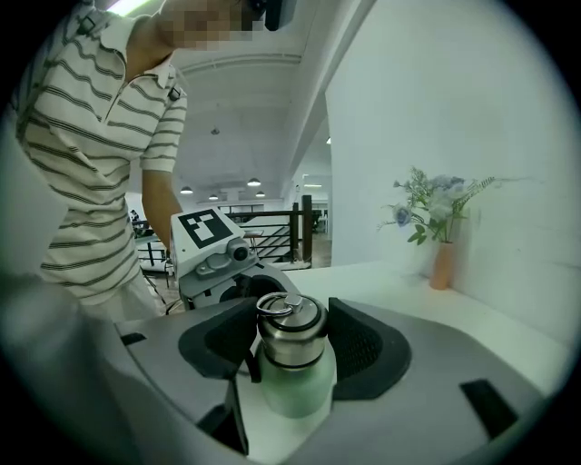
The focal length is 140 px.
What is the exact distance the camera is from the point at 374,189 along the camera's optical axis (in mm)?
579

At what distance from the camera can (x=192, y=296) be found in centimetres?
10.8

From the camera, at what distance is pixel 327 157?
394.4cm

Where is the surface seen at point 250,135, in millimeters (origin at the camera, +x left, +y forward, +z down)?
(1075, 3090, -2526)

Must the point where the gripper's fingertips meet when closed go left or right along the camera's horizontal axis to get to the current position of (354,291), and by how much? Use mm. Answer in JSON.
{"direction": "right", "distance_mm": 174}

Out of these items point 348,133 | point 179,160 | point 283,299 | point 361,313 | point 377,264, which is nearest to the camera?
point 361,313

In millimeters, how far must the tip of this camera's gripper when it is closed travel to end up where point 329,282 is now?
319

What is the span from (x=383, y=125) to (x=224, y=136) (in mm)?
3903

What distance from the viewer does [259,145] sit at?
3518 mm

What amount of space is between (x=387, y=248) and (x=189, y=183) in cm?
649.6

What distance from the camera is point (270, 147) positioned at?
3626 millimetres

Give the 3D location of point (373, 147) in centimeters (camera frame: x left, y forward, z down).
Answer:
(-39.3, 53.6, -40.3)

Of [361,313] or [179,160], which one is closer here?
[361,313]

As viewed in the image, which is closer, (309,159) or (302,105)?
(302,105)

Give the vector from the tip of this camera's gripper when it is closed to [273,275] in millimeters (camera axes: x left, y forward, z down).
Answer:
(15, 63, 3)

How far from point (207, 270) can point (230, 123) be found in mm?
3849

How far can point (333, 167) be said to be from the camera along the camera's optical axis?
1017 millimetres

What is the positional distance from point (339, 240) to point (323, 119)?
1.506 m

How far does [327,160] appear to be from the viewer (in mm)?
4055

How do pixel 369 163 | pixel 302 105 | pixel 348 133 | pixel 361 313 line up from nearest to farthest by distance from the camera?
pixel 361 313 < pixel 369 163 < pixel 348 133 < pixel 302 105

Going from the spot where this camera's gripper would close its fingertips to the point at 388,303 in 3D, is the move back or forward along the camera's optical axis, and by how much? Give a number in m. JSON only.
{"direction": "forward", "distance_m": 0.150}

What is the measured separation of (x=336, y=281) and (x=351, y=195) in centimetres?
59.5

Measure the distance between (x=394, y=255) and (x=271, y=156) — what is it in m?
4.457

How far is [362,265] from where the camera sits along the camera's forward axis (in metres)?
0.489

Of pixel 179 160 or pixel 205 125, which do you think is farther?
pixel 179 160

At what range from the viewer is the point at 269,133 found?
3.071 meters

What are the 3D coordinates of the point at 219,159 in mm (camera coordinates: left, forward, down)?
(2325, 3841, -2351)
